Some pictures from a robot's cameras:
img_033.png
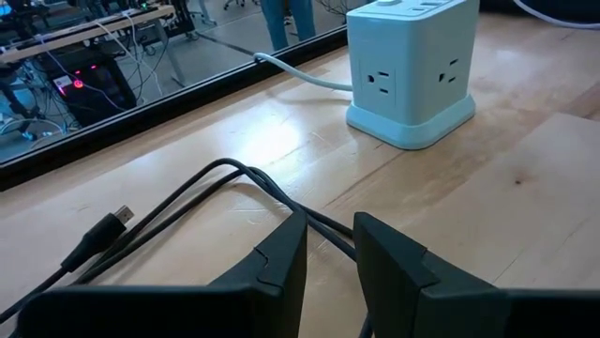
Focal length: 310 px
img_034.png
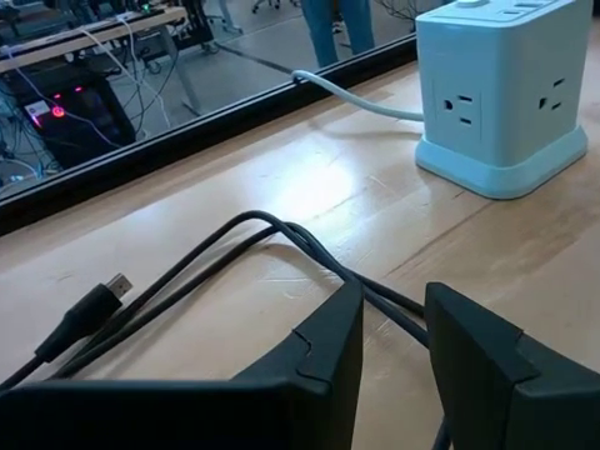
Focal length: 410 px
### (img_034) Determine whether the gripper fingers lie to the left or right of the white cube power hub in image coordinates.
left

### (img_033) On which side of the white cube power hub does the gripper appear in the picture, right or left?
left

